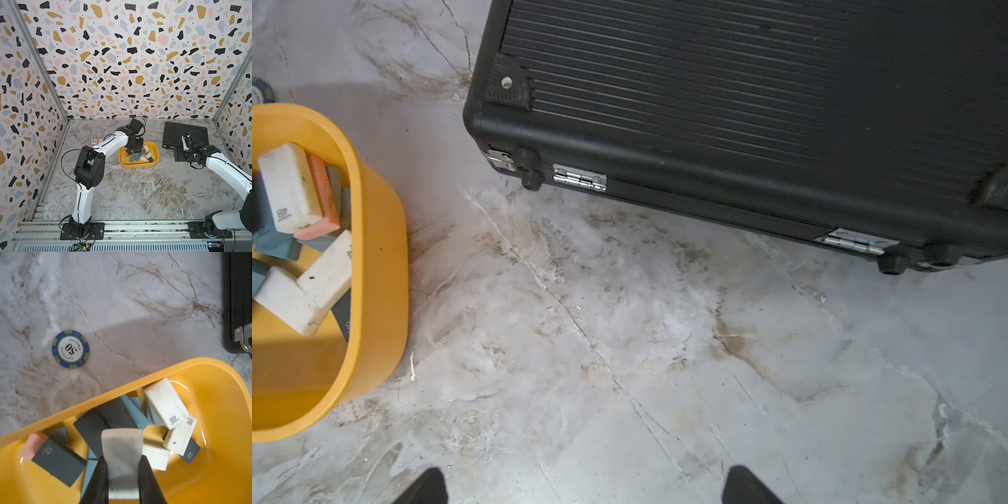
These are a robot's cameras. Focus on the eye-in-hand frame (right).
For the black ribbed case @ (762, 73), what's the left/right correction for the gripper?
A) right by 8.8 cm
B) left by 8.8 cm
A
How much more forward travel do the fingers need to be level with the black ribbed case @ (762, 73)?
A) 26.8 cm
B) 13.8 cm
B
